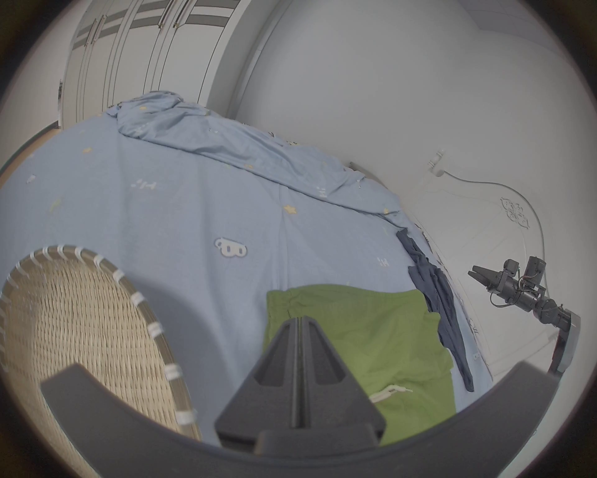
Does point (243, 228) or point (286, 122) sit farther from the camera?
=> Comparing point (286, 122) and point (243, 228), the more distant object is point (286, 122).
How far off is point (372, 141) from whoever took this picture (mm)?
=> From where the picture was taken, point (372, 141) is about 1304 millimetres away.
How far is it from point (284, 304) over to point (283, 213) (mm)?
=> distance from point (284, 304) to point (283, 213) is roughly 217 millimetres
